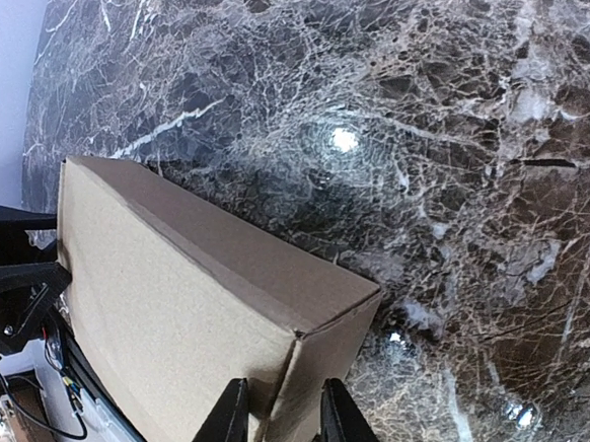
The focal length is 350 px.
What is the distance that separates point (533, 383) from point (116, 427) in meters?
0.366

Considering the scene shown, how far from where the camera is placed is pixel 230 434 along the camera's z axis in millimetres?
67

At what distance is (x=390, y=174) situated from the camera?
119mm

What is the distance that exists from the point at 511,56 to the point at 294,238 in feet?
0.357

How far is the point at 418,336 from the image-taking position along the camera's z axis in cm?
11.6

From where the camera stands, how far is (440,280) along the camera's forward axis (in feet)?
0.363

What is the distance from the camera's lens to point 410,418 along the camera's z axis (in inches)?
4.63

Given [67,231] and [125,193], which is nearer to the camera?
[125,193]

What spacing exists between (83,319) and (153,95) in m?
0.149

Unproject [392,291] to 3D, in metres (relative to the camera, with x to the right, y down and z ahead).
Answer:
(0.035, 0.025, 0.121)

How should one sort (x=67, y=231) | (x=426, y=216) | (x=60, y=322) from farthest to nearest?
(x=60, y=322) → (x=67, y=231) → (x=426, y=216)

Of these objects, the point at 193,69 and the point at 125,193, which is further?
the point at 193,69

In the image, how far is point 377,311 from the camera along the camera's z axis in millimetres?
125

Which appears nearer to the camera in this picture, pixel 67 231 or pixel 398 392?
pixel 398 392

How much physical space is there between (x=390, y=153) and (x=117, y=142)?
0.680 ft

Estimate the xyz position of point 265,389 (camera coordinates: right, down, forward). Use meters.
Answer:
(-0.008, 0.047, 0.089)

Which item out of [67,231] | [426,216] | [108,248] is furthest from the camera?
[67,231]

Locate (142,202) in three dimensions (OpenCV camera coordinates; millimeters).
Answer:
(-65, -8, 137)

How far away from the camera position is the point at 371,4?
0.116 meters

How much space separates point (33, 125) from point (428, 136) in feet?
1.830

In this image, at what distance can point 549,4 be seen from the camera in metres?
0.078

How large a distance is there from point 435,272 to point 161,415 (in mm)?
131

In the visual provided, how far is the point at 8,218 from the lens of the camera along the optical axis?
7.26 inches
